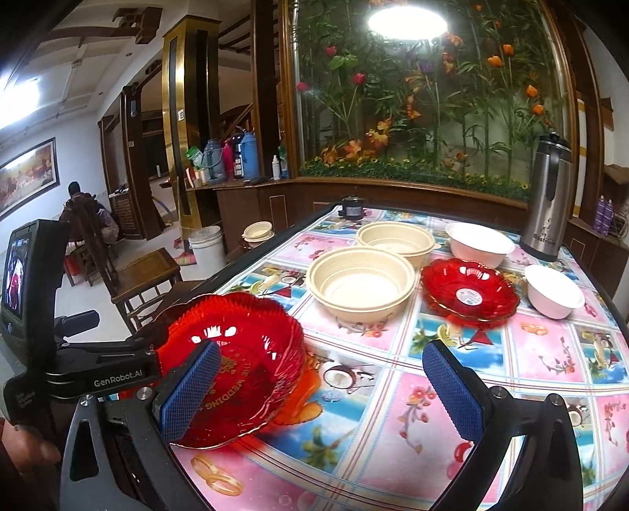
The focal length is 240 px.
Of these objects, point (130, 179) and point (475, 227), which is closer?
point (475, 227)

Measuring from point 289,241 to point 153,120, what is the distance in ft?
17.204

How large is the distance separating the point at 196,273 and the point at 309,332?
6.563ft

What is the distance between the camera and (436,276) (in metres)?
0.351

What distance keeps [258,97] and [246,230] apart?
1003mm

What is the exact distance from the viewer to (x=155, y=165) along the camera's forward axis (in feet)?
12.423

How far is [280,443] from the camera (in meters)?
0.164

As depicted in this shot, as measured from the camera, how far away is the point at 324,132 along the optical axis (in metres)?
1.362

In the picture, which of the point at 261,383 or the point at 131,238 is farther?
the point at 131,238

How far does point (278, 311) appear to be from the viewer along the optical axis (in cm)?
26.4

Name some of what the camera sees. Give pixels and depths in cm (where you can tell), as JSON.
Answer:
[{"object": "table", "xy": [393, 432], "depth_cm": 16.7}, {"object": "smaller red plate", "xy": [468, 295], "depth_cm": 32.1}, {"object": "big red plate", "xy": [252, 354], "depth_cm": 25.8}, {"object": "steel thermos", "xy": [550, 204]}]

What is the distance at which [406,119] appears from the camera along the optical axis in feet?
3.607

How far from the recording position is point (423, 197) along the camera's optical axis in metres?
1.214

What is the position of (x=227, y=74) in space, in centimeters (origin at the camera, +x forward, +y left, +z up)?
(304.2, 168.5, 353.4)

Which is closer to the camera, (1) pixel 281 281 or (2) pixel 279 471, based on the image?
(2) pixel 279 471

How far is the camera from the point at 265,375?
0.231 metres

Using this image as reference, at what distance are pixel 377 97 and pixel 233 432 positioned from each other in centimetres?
151.9

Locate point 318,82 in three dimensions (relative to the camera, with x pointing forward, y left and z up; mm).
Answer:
(1191, 17, 1190)
